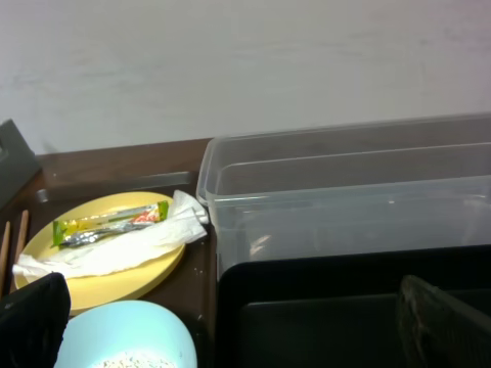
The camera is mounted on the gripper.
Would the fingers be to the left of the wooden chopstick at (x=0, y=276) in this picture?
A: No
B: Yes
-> A
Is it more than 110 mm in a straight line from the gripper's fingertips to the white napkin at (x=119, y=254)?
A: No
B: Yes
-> B
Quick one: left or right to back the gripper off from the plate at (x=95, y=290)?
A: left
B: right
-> B
